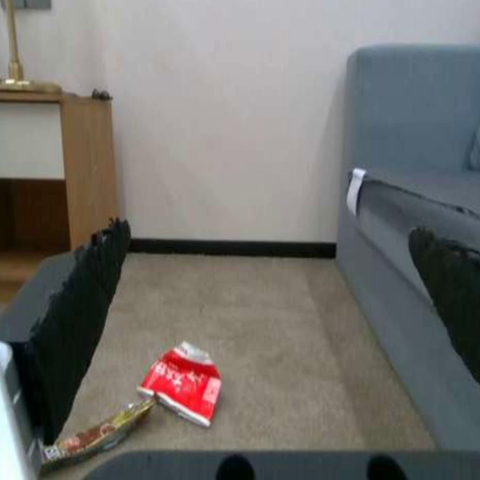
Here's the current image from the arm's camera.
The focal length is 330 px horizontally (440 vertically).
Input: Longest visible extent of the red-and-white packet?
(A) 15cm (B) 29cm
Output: A
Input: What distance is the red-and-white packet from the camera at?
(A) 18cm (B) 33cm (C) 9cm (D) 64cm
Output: D
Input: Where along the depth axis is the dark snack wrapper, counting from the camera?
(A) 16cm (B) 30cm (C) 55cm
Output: C
